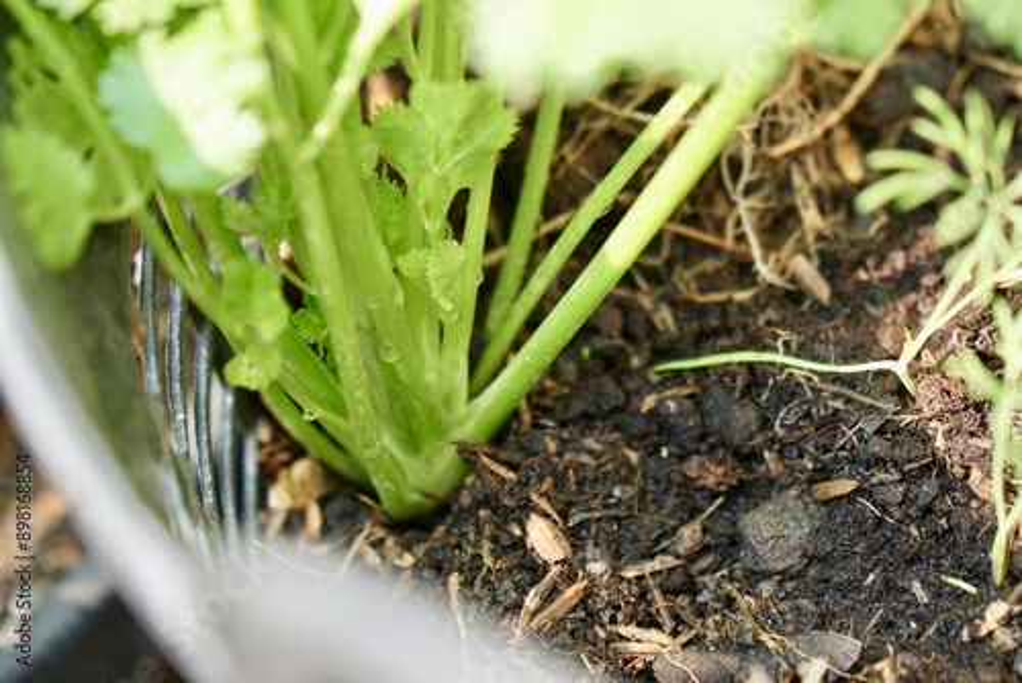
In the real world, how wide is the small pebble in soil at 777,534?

0.016 m

